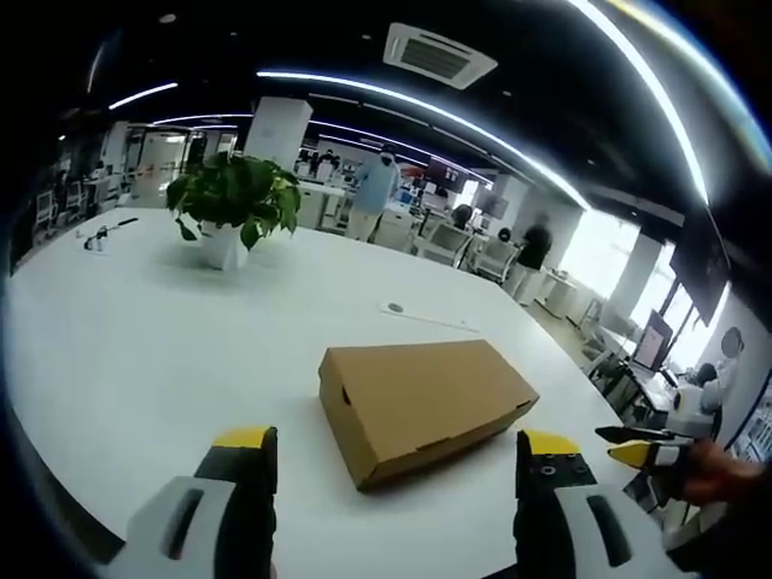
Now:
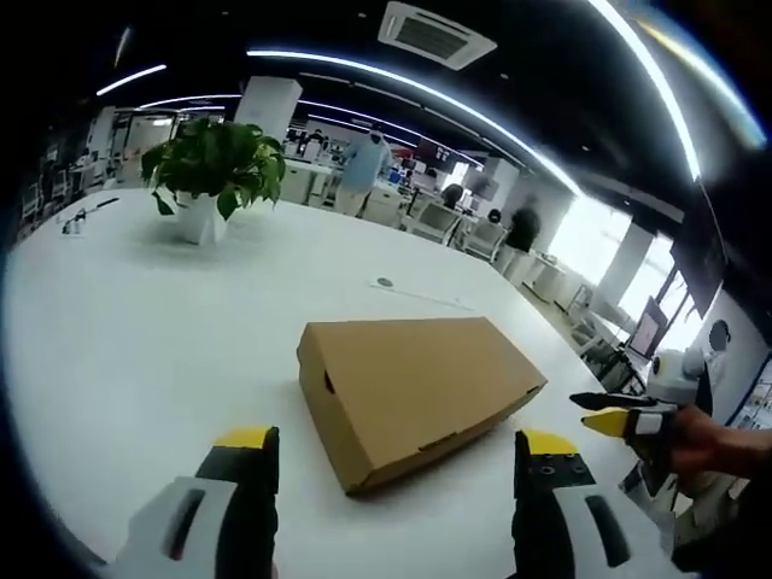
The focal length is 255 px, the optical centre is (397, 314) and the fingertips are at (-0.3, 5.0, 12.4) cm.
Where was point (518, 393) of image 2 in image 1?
[509, 407]
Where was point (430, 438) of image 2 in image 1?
[427, 441]
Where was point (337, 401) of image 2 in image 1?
[353, 411]
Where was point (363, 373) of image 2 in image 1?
[374, 389]
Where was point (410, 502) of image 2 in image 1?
[416, 498]
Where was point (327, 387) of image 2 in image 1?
[344, 400]
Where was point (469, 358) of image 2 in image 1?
[467, 377]
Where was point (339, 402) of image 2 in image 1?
[355, 412]
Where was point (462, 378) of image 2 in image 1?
[459, 394]
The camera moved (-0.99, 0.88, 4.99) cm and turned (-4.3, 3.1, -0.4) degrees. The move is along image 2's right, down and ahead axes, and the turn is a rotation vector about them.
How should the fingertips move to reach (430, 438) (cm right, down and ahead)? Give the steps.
Match in image 1: (427, 441)
Lens distortion: too large to triangulate
Depth: about 18.0 cm
Right of the camera: about 2.5 cm
Down from the camera: about 9.6 cm
From the fingertips = (right, down, depth) - fingertips = (2.5, 9.6, 18.0) - (-0.3, 5.0, 12.4) = (2.8, 4.6, 5.6) cm
Between the fingers? no
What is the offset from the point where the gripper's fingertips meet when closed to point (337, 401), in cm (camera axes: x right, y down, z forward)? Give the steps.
Match in image 1: (353, 411)
Lens distortion: too large to triangulate
Depth: about 18.6 cm
Right of the camera: about -4.7 cm
Down from the camera: about 6.7 cm
From the fingertips = (right, down, depth) - fingertips = (-4.7, 6.7, 18.6) - (-0.3, 5.0, 12.4) = (-4.4, 1.7, 6.2) cm
Between the fingers? no
